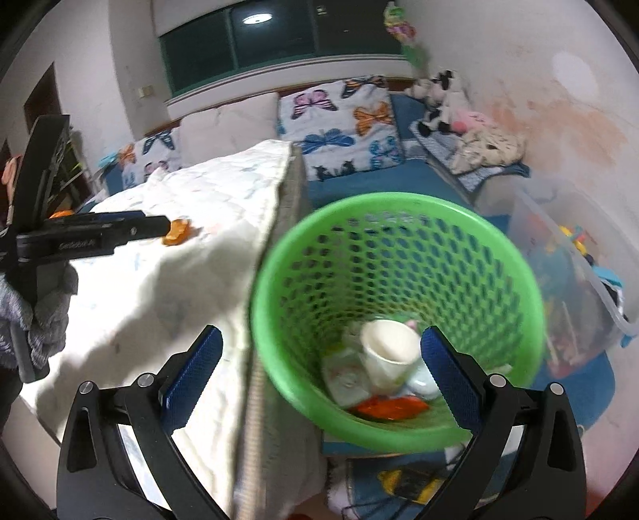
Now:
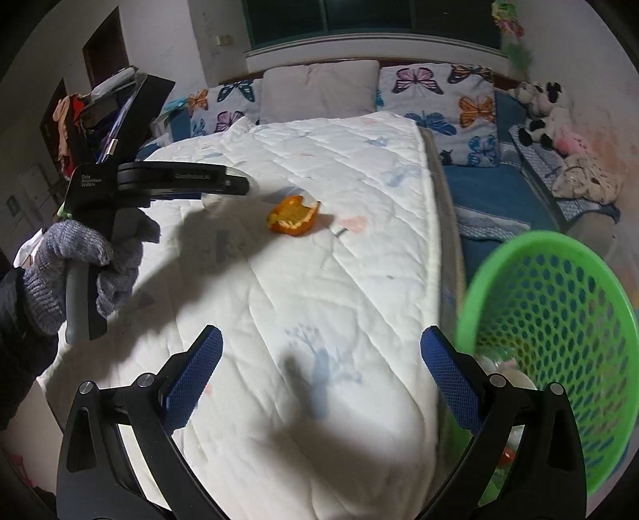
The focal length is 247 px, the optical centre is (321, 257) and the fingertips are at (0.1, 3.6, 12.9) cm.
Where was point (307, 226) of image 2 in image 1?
[183, 236]
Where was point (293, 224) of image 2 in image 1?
[174, 237]
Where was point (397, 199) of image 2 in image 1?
[247, 206]
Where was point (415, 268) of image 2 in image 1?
[242, 245]
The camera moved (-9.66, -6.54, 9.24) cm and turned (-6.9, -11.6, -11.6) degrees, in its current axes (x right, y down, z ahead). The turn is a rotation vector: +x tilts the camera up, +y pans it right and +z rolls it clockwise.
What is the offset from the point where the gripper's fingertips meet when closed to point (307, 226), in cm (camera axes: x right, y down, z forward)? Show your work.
Same point in image 1: (183, 236)
Lens distortion: too large to triangulate
Depth ≈ 21.5 cm
Right of the camera = (x − centre x) × depth / focal length = (307 − 321) × 21.5 / 247 = -1.2 cm
Down from the camera = (y − centre y) × depth / focal length = (226 − 257) × 21.5 / 247 = -2.7 cm
From the fingertips = (right, down, depth) − fingertips = (-1.2, -2.7, 21.5) − (0.1, 3.6, 12.9) = (-1.3, -6.3, 8.6) cm
If I closed now, would that point be between the fingertips? no
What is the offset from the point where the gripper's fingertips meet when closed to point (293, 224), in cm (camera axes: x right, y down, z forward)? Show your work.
Same point in image 1: (174, 237)
Lens distortion: too large to triangulate
Depth ≈ 21.1 cm
Right of the camera = (x − centre x) × depth / focal length = (293 − 321) × 21.1 / 247 = -2.4 cm
Down from the camera = (y − centre y) × depth / focal length = (224 − 257) × 21.1 / 247 = -2.8 cm
From the fingertips = (right, down, depth) − fingertips = (-2.4, -2.8, 21.1) − (0.1, 3.6, 12.9) = (-2.5, -6.4, 8.2) cm
If I closed now, would that point be between the fingertips? no
